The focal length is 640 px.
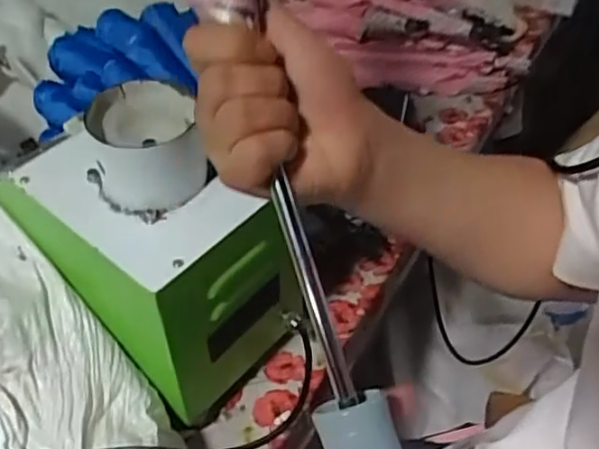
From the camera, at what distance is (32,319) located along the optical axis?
54.9 centimetres

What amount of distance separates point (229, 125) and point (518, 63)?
30.90 inches

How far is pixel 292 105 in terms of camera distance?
316 millimetres

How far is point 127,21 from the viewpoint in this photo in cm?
76.3

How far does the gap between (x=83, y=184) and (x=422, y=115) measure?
550 millimetres

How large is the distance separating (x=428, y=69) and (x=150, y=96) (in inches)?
21.98

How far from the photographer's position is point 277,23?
1.071ft

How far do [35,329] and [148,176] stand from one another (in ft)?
0.628

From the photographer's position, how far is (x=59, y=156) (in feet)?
1.750

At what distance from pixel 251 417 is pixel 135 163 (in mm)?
296

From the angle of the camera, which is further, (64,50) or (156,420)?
(64,50)

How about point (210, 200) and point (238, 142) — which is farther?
point (210, 200)

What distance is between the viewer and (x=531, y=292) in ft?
1.532

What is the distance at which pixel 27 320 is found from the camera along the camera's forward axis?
0.547 metres

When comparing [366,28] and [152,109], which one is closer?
[152,109]

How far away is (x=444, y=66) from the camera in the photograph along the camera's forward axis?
94.8 centimetres

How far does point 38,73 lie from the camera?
98.6cm

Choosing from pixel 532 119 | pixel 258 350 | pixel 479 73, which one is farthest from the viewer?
pixel 532 119

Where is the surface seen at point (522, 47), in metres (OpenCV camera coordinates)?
(0.354, -0.282, 1.034)

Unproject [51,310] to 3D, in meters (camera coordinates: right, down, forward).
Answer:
(-0.224, 0.078, 0.562)

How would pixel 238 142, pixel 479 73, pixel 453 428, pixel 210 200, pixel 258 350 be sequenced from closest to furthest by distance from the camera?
pixel 238 142 → pixel 210 200 → pixel 258 350 → pixel 479 73 → pixel 453 428

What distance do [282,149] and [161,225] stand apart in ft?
0.678

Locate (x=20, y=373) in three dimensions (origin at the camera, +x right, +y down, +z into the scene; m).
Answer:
(-0.242, 0.129, 0.536)
